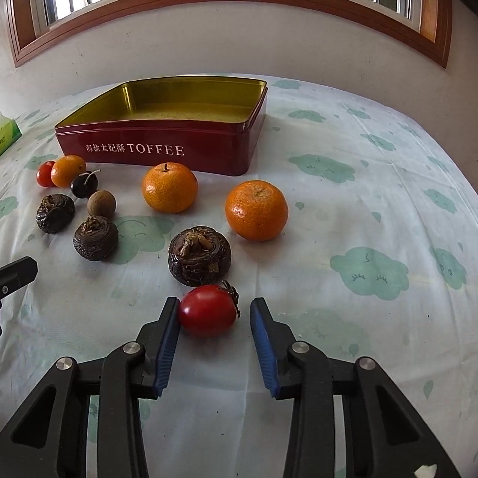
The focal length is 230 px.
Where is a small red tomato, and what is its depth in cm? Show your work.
Pixel: (208, 311)
Opposite edges: (204, 285), (214, 336)
Size in pixels = sqrt((214 - 204)^2 + (336 - 285)^2) = 52 px
Real size: about 2.6 cm
Distance from the camera = focal length * real size / size in pixels = 230 * 2.6 / 52 = 11.5 cm
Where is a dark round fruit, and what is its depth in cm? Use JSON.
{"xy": [83, 186], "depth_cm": 17.9}
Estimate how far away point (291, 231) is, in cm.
16.0
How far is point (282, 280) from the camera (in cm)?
13.8
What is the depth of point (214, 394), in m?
0.10
